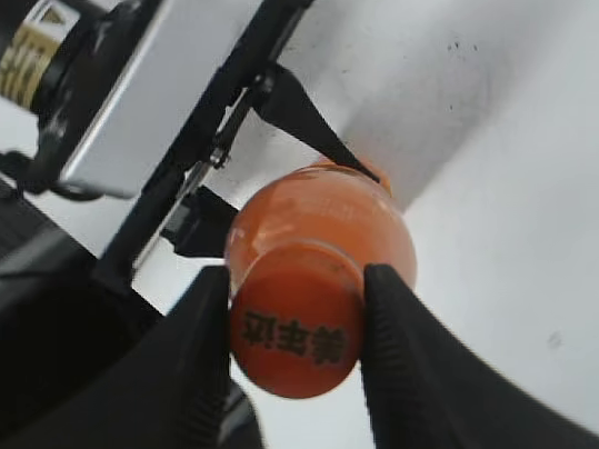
* **farther from lens, the point at (498, 13) or the point at (133, 35):** the point at (498, 13)
* **the point at (188, 277) distance from the orange cap @ (296, 331):** 10.8 in
* **distance between the point at (498, 13) and the point at (309, 59):** 4.6 in
* **the orange cap @ (296, 331) observed depth:** 4.5 in
* **the point at (188, 277) z distance from camera:** 14.9 in
